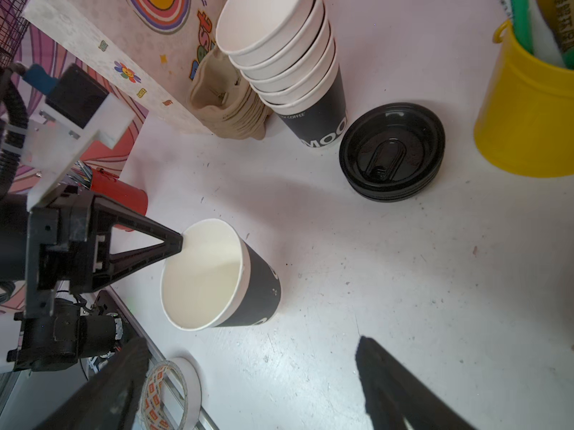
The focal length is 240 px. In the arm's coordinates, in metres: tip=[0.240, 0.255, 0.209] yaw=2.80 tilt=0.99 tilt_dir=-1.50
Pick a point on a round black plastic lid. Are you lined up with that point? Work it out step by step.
Round black plastic lid: pixel (393, 142)
Where the gripper would land if it went straight down: (351, 335)
Offset right in the picture ≈ 0.076 m
Offset up in the picture ≈ 0.178 m
Picture right, in the arm's axes = (cos(yaw), sin(yaw)) = (cos(2.80), sin(2.80)) = (-0.942, 0.335)
Picture up, in the arm's axes = (-sin(yaw), cos(yaw)) = (-0.335, -0.942)
Move = offset right · picture right + offset up · picture up = 0.076 · (-0.942, 0.335) + 0.178 · (-0.335, -0.942) = (-0.131, -0.142) m
Goal = tip + move = (0.240, 0.255) + (-0.131, -0.142) = (0.109, 0.113) m
Distance to move = √((-0.131)² + (-0.142)²) = 0.193 m
Lined up (within 0.02 m)? 0.193 ≥ 0.02, so no
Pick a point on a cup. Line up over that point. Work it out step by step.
Cup: pixel (202, 293)
Where the gripper would land if it went straight down: (351, 335)
Offset right in the picture ≈ -0.119 m
Offset up in the picture ≈ 0.036 m
Picture right, in the arm's axes = (cos(yaw), sin(yaw)) = (cos(2.80), sin(2.80)) = (-0.942, 0.335)
Picture up, in the arm's axes = (-sin(yaw), cos(yaw)) = (-0.335, -0.942)
Move = offset right · picture right + offset up · picture up = -0.119 · (-0.942, 0.335) + 0.036 · (-0.335, -0.942) = (0.100, -0.074) m
Goal = tip + move = (0.240, 0.255) + (0.100, -0.074) = (0.340, 0.181) m
Distance to move = √(0.100² + (-0.074)²) = 0.124 m
Lined up before moving (within 0.02 m)? 0.124 ≥ 0.02, so no
